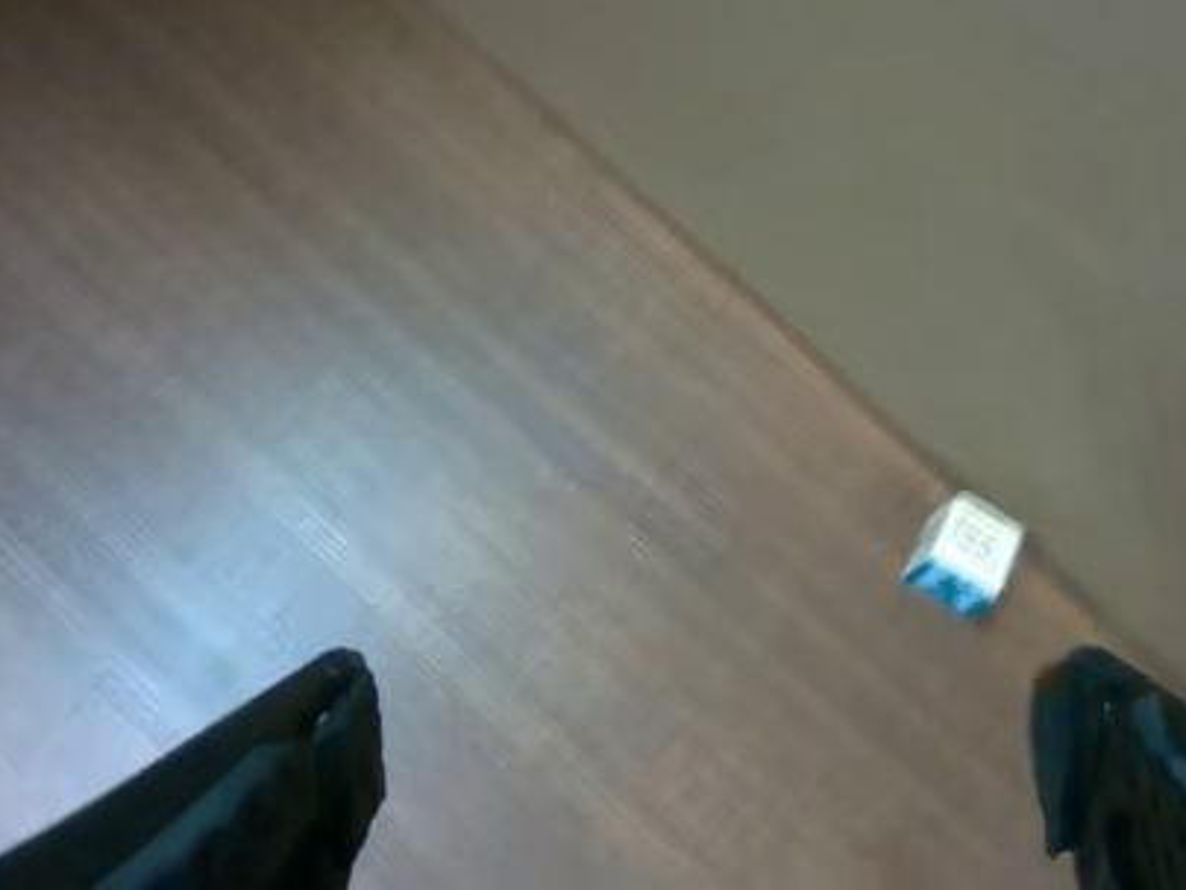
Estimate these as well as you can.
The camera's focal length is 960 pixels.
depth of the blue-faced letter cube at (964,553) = 14 inches.
